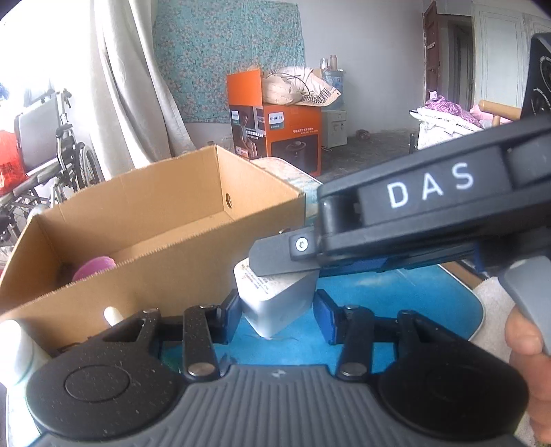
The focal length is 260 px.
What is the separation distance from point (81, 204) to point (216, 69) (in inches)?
73.79

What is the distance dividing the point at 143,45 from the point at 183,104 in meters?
0.856

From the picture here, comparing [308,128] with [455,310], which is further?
[308,128]

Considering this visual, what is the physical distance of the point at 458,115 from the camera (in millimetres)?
1111

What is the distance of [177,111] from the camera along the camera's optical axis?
1.221 m

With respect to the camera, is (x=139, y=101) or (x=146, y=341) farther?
(x=139, y=101)

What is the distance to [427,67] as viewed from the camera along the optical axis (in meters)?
2.668

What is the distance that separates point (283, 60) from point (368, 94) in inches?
44.64

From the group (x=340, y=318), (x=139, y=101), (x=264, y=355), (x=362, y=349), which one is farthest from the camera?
(x=139, y=101)

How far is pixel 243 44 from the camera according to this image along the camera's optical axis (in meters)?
1.681

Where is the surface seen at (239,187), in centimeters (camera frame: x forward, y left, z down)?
(35.8, 5.5, -6.6)

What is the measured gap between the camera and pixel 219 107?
186.4 cm

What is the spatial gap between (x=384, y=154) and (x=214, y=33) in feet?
5.920

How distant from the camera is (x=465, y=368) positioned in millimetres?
50

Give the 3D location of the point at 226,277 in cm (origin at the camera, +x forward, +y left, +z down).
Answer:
(22.7, 4.6, 3.9)

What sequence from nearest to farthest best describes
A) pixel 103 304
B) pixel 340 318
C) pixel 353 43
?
pixel 340 318 < pixel 103 304 < pixel 353 43

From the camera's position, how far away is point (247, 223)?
0.211 m

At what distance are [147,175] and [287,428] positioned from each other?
38.1 cm

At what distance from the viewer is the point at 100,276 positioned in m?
0.156

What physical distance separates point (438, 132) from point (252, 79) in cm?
111.7

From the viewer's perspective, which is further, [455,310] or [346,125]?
[346,125]

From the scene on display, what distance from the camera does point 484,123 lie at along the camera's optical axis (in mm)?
1062

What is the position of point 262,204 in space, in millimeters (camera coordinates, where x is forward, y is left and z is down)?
(317, 19, -36)
